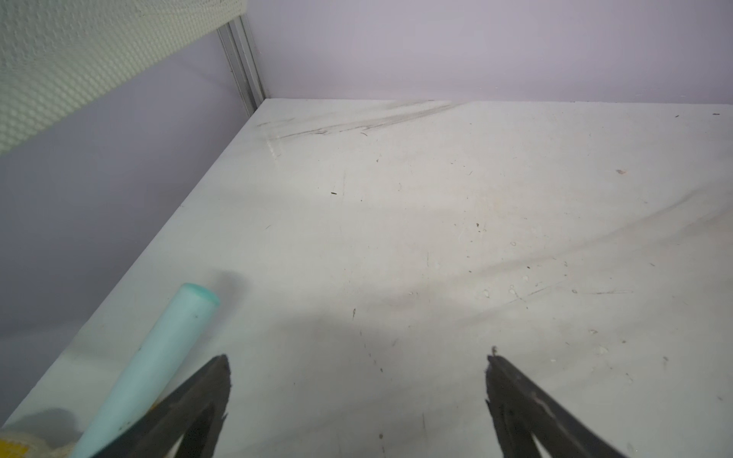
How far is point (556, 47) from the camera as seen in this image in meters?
0.324

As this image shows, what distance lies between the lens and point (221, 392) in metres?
0.088

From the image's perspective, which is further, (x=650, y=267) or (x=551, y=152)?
(x=551, y=152)

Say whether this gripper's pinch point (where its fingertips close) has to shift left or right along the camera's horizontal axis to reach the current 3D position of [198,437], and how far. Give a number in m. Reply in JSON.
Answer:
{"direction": "left", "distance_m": 0.050}

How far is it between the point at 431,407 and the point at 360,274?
0.300 ft

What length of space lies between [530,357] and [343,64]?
0.399 metres

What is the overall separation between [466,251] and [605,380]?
0.102 m

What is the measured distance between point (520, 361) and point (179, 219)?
11.97 inches

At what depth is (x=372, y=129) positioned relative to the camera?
331mm

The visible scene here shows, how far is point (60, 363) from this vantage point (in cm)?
17.6

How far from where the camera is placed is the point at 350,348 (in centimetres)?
16.7

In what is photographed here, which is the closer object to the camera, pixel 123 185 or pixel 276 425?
pixel 276 425

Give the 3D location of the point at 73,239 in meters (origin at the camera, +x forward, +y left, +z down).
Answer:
(0.210, 0.235, 0.010)

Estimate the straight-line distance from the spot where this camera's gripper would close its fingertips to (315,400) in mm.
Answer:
77

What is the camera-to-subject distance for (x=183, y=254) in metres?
0.226

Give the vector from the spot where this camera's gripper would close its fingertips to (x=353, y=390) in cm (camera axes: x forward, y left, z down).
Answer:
(5.7, 0.4, 4.1)

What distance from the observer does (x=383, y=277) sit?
197mm

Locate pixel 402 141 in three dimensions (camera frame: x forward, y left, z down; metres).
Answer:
(0.310, -0.050, -0.096)

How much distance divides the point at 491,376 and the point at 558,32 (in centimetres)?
39.9

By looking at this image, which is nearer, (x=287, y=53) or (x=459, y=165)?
(x=459, y=165)

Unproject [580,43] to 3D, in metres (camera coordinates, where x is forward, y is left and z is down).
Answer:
(0.317, -0.271, -0.211)

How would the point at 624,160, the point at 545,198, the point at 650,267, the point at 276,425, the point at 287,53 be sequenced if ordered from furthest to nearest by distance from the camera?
the point at 287,53, the point at 624,160, the point at 545,198, the point at 650,267, the point at 276,425

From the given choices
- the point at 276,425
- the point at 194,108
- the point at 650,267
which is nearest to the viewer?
the point at 276,425

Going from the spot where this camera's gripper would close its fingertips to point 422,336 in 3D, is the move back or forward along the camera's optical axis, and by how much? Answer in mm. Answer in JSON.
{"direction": "forward", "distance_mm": 72}

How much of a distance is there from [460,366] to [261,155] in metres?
0.288

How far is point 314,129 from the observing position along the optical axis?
342 millimetres

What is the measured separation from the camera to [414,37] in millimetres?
344
